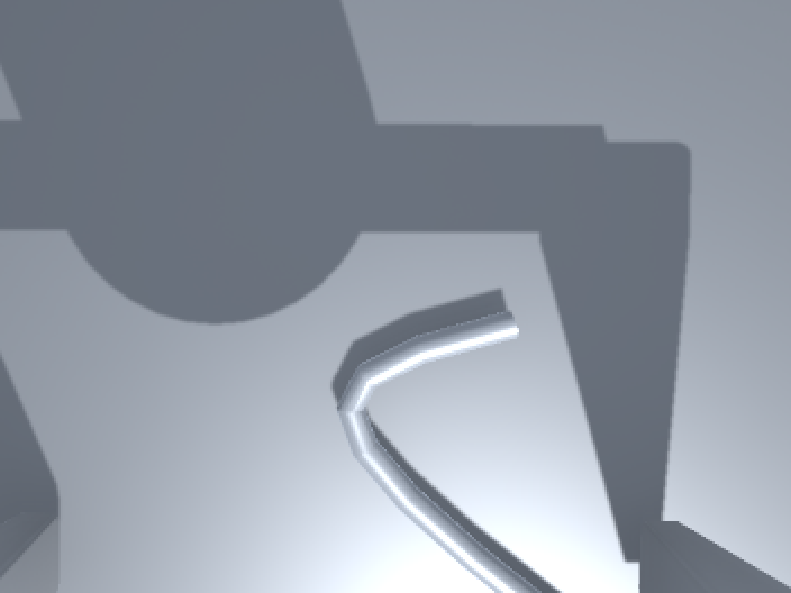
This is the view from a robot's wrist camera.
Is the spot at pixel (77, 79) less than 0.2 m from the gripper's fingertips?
Yes
